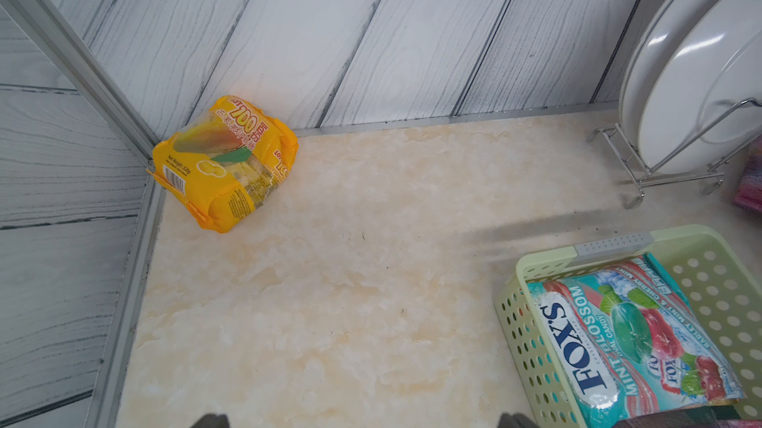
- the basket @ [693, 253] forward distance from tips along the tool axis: 211 millimeters
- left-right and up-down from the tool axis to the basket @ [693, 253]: right: 355 millimeters, down: 45 millimeters
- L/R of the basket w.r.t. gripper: right
